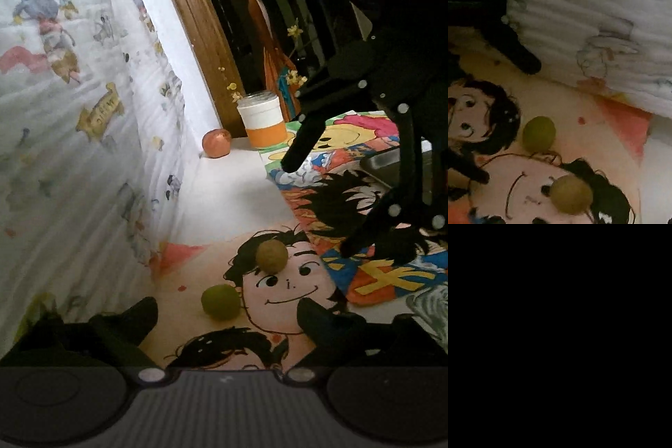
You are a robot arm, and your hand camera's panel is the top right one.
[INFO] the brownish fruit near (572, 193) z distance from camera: 220 mm
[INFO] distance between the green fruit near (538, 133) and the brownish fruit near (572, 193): 58 mm
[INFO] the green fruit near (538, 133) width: 28 mm
